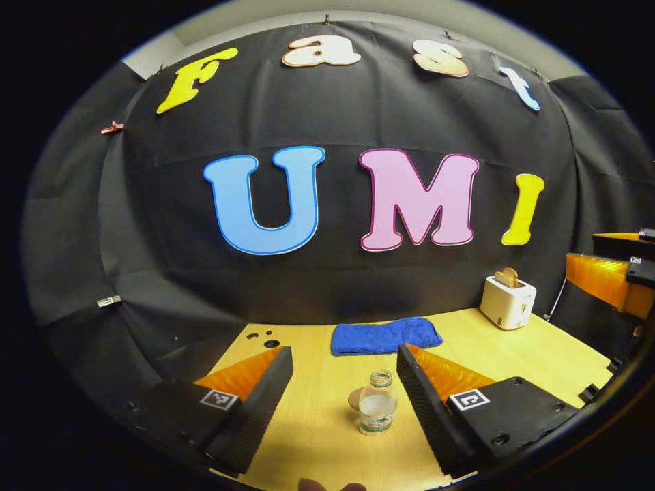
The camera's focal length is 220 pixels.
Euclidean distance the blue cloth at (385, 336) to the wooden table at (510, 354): 402 millimetres
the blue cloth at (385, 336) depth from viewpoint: 586 millimetres
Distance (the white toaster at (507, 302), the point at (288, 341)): 716 millimetres
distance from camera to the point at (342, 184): 516 millimetres
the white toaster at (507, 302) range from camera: 484 millimetres
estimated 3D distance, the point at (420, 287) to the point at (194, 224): 710 millimetres
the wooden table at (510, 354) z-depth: 380 millimetres
